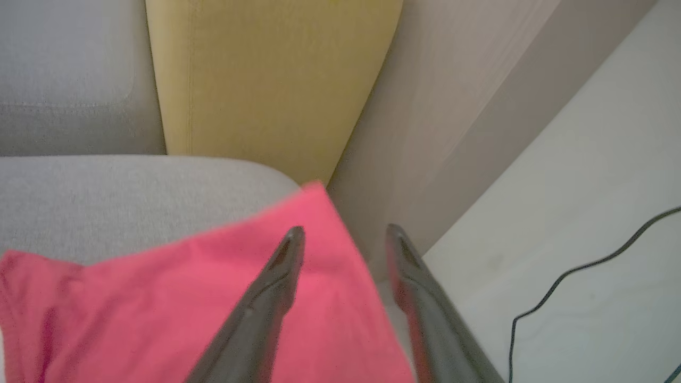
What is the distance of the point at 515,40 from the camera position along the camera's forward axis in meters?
0.328

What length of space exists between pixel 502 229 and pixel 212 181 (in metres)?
0.529

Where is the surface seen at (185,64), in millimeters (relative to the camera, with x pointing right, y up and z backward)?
(-202, 195, -335)

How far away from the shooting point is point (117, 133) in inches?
14.68

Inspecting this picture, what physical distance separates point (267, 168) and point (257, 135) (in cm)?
10.5

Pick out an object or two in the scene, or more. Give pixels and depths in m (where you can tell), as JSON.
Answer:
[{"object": "black cable", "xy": [565, 274]}, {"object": "yellow cushion", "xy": [266, 80], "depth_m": 0.356}]

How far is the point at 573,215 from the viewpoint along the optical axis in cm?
42.4

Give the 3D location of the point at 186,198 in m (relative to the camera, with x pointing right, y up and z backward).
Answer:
(-0.144, 0.014, -0.244)

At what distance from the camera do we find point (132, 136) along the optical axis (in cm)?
38.8

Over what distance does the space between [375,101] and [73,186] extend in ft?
1.493

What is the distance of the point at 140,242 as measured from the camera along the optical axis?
0.642 feet

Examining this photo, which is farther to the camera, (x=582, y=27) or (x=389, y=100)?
(x=389, y=100)

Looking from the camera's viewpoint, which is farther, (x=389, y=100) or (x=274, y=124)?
(x=389, y=100)

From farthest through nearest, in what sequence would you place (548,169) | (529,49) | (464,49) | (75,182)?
(548,169) → (464,49) → (529,49) → (75,182)

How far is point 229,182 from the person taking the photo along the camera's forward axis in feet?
0.934

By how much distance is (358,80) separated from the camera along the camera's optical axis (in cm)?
41.7

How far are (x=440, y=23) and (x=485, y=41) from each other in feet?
0.250

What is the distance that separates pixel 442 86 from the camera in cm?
40.9
